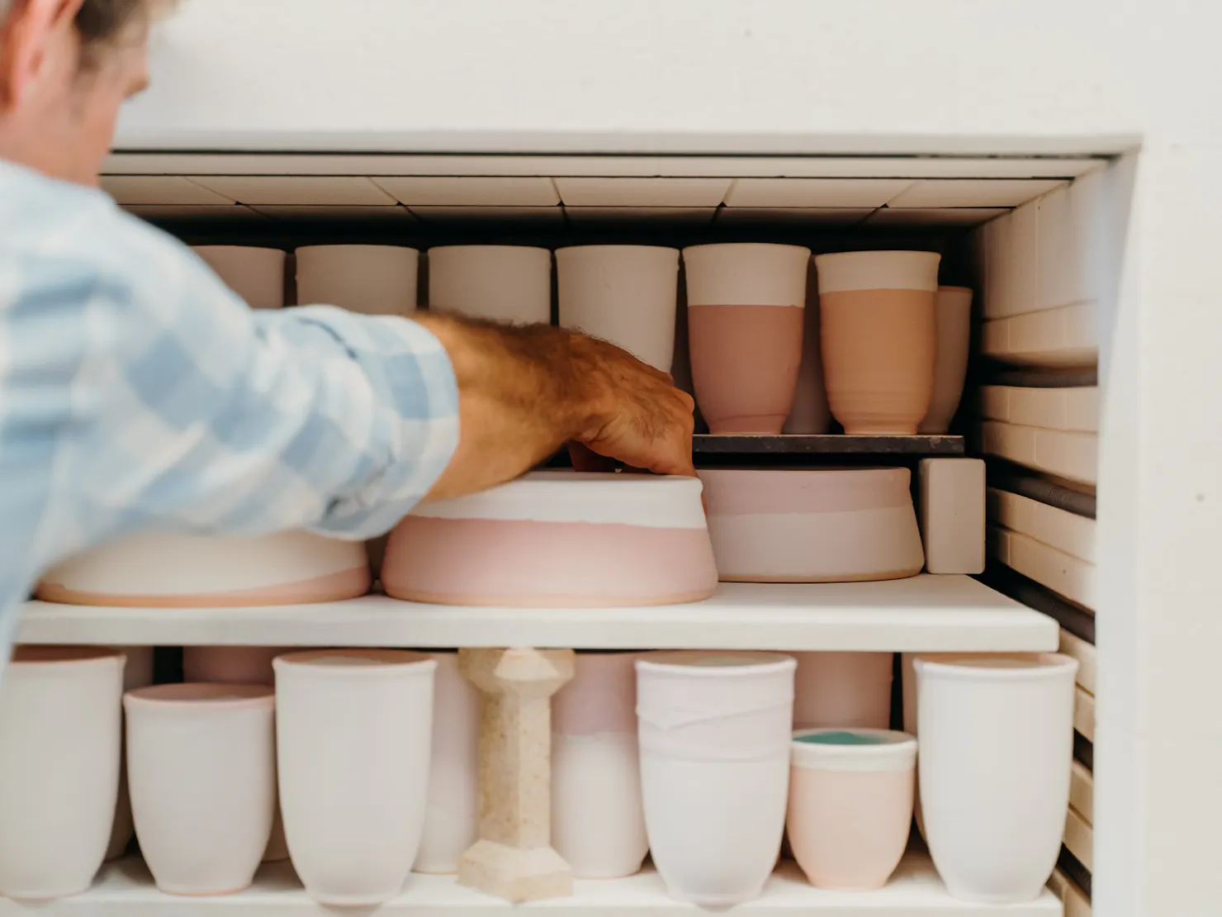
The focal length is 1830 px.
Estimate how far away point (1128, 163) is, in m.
0.927
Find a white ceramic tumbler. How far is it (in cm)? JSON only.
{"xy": [353, 769], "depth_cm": 97.8}
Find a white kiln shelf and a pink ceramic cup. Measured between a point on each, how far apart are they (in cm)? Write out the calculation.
White kiln shelf: pixel (620, 626), depth ≈ 98.5 cm
Pink ceramic cup: pixel (850, 805), depth ≈ 99.6 cm
Offset in the image plane ≈ 16.0 cm
Depth offset = 99.6 - 98.5 = 1.1 cm
Distance = sqrt(offset in the image plane^2 + depth offset^2) = sqrt(16.0^2 + 1.1^2) = 16.0 cm
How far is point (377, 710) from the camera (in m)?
0.976
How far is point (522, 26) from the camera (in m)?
0.916
